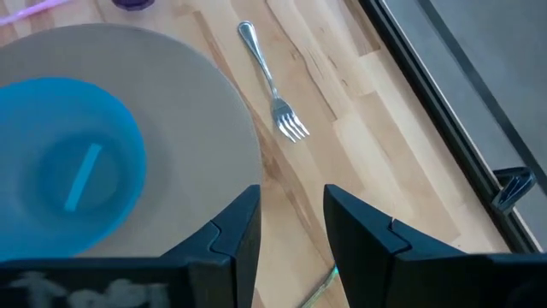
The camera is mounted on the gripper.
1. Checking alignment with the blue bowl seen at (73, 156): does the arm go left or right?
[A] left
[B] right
A
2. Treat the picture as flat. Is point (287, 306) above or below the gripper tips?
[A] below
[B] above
A
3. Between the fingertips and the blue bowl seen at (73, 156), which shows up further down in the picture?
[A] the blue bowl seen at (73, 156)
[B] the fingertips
B
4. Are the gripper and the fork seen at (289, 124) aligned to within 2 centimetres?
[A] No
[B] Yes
A
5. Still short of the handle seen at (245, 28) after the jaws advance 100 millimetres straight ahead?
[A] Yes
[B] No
A
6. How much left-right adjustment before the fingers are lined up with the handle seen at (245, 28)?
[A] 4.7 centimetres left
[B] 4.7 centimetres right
A
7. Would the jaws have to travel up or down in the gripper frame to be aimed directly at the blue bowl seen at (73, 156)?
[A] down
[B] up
A
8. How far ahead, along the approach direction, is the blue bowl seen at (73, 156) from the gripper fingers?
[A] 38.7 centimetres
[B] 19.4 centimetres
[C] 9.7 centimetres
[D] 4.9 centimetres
B
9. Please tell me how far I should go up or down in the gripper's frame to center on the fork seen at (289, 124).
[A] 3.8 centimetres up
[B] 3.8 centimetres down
B
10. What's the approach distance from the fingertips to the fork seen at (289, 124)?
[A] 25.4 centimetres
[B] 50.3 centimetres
A
